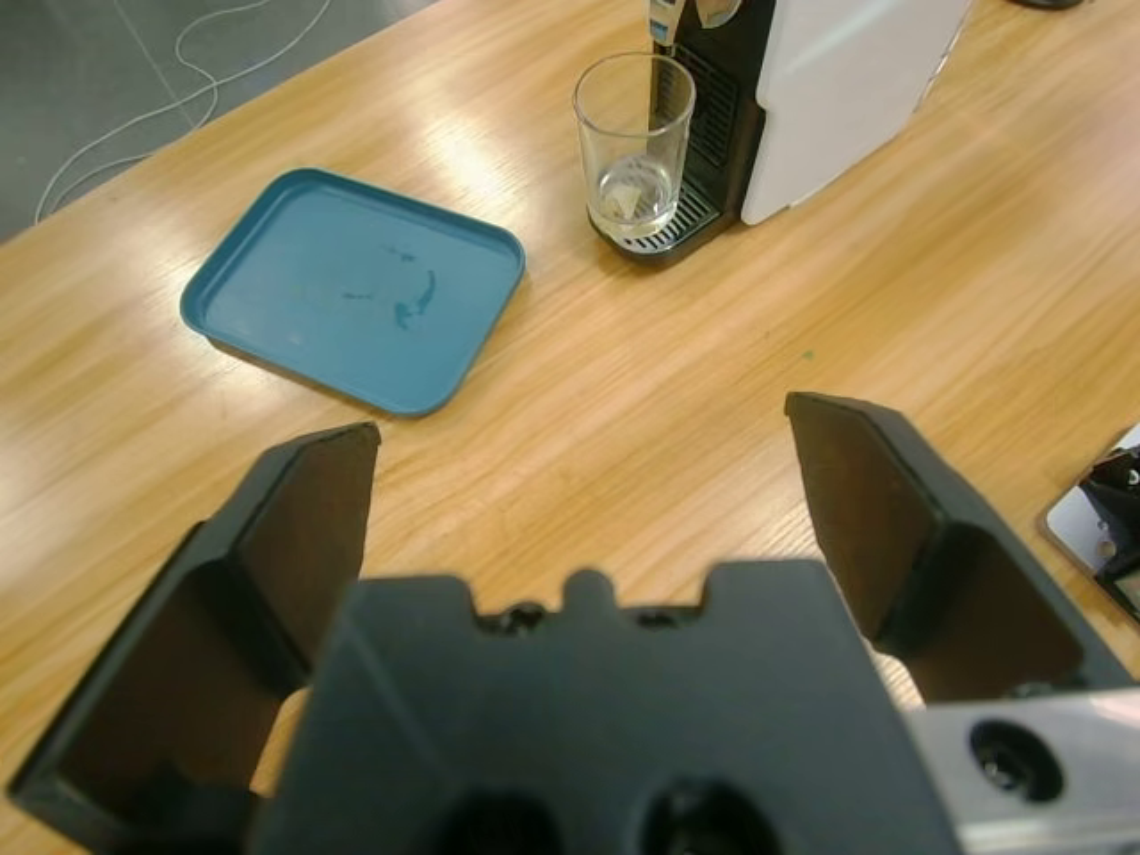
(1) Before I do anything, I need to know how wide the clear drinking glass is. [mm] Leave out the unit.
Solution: 63
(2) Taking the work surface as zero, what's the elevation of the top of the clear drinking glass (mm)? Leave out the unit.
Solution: 108
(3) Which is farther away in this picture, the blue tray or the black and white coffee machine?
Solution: blue tray
